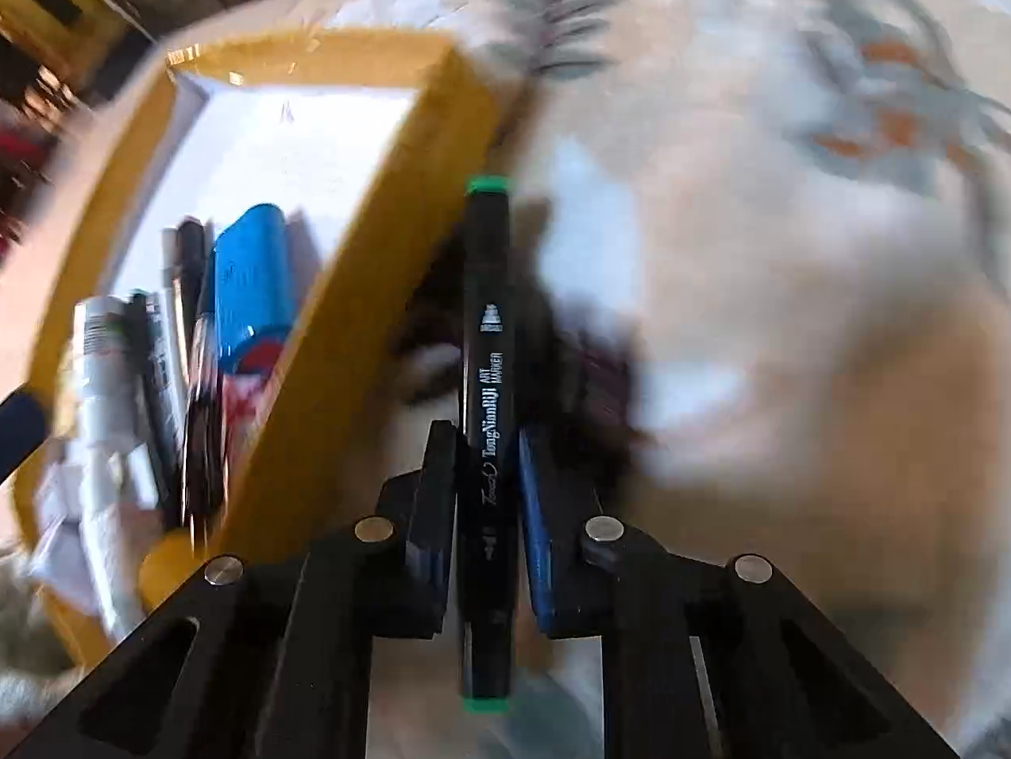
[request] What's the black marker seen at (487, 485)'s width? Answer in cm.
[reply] 1.1
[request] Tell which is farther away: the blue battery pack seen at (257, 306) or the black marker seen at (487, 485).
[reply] blue battery pack
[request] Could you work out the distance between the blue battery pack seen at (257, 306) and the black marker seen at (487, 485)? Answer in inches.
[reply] 4.3
